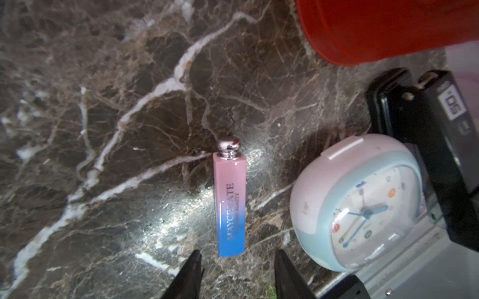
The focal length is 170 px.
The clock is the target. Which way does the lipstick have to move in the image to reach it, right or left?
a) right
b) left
a

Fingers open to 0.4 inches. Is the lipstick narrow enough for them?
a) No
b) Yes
a

